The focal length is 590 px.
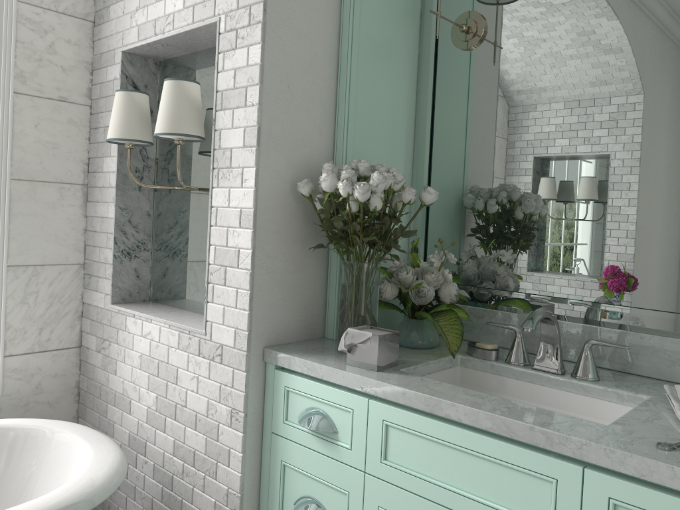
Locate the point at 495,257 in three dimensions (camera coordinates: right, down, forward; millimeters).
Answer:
(580, 101, 2193)

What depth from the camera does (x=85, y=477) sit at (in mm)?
1793

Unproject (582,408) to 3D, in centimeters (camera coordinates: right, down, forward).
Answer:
(72, 53, 174)

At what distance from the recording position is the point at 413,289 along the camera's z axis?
2.01 metres

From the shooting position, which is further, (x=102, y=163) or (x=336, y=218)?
(x=102, y=163)

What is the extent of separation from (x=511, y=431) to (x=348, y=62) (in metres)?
1.36

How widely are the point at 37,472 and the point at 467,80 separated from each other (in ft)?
7.09

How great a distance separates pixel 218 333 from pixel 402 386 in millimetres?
733

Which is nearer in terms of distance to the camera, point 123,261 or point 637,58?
point 637,58

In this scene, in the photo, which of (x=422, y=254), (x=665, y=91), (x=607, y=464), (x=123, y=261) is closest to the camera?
(x=607, y=464)

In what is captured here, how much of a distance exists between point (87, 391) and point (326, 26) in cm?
192

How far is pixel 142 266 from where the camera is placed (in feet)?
8.65

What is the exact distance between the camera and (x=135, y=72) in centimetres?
256

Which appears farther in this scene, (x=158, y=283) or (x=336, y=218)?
(x=158, y=283)

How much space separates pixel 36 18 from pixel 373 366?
207 cm

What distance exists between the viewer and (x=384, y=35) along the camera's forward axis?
2.26m

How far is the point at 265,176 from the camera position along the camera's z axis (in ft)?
6.35

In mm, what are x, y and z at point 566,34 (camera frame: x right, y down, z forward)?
(781, -675, 2027)

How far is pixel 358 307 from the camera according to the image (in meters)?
1.91

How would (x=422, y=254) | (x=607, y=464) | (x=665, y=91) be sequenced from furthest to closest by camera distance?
(x=422, y=254)
(x=665, y=91)
(x=607, y=464)

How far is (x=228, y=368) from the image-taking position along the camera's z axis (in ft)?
6.49

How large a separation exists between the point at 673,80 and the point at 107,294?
230 cm

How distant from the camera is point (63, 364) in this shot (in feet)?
8.79
